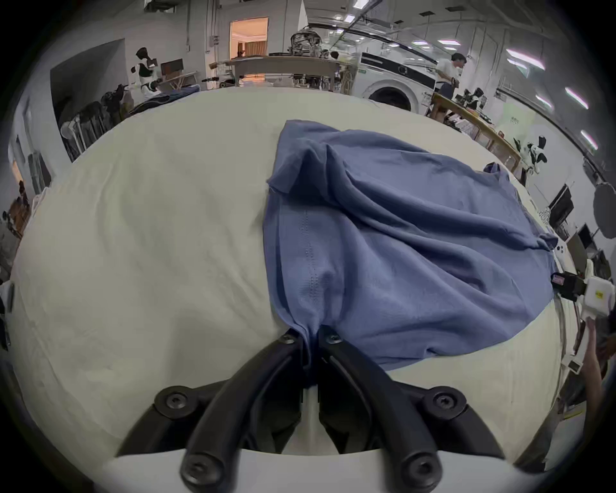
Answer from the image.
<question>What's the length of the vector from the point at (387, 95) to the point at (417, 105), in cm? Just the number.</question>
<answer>24.6</answer>
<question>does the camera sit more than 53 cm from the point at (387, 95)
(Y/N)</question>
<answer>Y</answer>
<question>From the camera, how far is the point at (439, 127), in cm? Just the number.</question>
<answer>54.8</answer>
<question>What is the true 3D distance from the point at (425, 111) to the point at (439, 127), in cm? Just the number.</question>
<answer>71.4</answer>
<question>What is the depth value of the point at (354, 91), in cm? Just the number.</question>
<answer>91.7</answer>
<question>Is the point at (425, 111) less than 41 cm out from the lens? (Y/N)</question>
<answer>N</answer>
